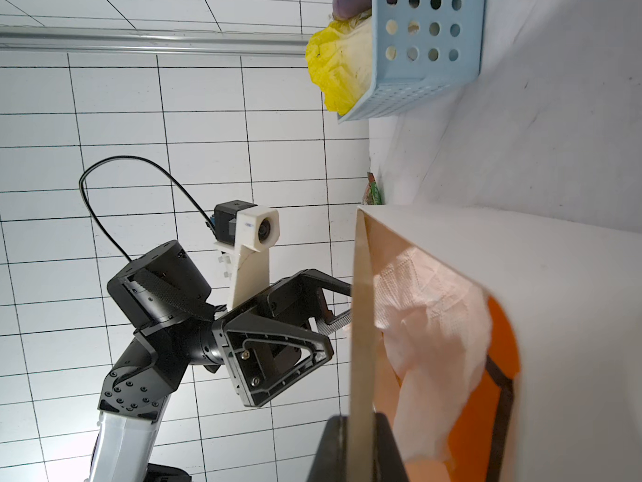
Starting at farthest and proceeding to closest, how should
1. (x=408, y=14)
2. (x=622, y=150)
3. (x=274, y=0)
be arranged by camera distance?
1. (x=274, y=0)
2. (x=408, y=14)
3. (x=622, y=150)

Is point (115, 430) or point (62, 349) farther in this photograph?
point (62, 349)

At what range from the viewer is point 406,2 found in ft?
0.688

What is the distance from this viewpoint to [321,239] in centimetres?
75.6

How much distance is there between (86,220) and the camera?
2.425 ft

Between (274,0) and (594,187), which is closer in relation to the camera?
(594,187)

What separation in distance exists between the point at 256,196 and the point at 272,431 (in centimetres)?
54.5

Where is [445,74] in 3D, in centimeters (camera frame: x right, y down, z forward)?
(9.2, -11.4, 22.5)

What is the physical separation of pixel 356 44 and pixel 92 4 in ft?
1.860

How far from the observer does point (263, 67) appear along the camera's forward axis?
721 millimetres

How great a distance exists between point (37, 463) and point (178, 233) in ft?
1.947

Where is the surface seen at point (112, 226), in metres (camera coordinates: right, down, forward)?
(-0.447, -0.028, 0.742)

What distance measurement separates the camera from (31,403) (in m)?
0.770

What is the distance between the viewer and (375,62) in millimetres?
215

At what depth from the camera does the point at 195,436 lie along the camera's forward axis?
78.3 cm

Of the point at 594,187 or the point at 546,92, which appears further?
the point at 546,92

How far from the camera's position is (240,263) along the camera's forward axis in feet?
0.846

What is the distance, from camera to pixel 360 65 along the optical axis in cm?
31.3

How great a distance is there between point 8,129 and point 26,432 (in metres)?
0.616

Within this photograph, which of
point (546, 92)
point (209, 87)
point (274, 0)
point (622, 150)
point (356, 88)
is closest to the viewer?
point (622, 150)

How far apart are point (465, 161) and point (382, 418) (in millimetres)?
235

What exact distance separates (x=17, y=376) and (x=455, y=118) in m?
1.000

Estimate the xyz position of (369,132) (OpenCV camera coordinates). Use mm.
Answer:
(116, -237, 740)
